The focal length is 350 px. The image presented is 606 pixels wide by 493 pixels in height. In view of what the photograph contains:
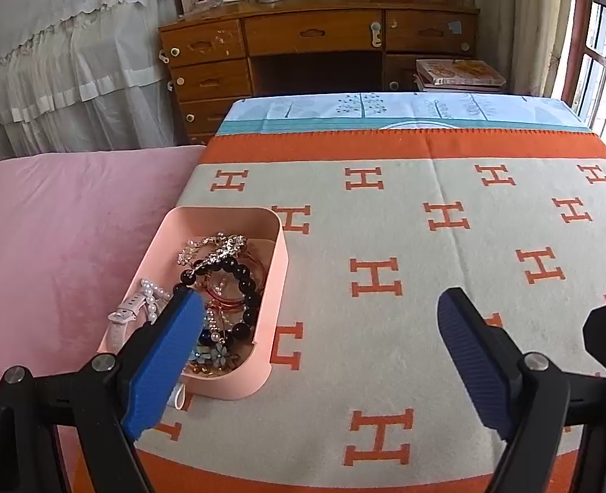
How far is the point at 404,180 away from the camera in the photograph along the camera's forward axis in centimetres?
43.8

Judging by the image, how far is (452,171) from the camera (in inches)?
17.24

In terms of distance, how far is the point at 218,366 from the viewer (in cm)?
28.9

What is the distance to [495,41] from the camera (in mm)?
877

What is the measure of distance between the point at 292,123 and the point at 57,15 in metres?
1.44

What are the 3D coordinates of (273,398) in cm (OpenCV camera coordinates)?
(-2.6, 13.0, 27.6)

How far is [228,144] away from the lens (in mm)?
544

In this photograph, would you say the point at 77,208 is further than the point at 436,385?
Yes

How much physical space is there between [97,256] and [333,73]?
1142mm

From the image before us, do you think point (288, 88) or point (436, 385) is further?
point (288, 88)

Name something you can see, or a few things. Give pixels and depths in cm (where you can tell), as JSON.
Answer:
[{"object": "pearl strand", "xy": [149, 298]}, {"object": "blanket", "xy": [421, 256], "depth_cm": 35.5}, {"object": "silvery chain", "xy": [220, 241]}, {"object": "black bead bracelet", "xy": [243, 275]}, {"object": "pink bedding", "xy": [36, 232], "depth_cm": 65.3}, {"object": "desk", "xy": [320, 45], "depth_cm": 110.0}]

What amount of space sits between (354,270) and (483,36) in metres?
1.12

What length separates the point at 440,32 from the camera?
0.99 meters

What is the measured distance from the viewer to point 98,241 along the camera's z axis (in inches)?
24.18

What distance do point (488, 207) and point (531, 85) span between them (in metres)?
0.58

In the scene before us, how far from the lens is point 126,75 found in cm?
114.7

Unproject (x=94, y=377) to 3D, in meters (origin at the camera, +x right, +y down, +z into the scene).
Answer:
(-0.052, 0.034, 0.071)
